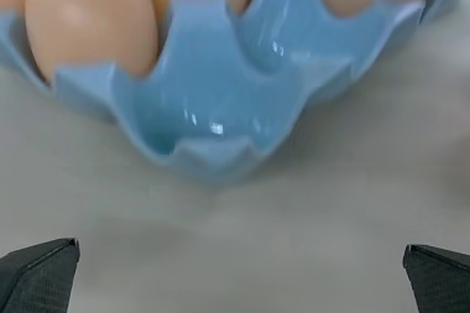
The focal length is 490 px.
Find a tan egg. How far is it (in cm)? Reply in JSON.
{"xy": [89, 9], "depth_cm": 14.4}
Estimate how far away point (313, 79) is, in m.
0.140
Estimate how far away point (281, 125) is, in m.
0.140
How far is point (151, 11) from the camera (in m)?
0.152
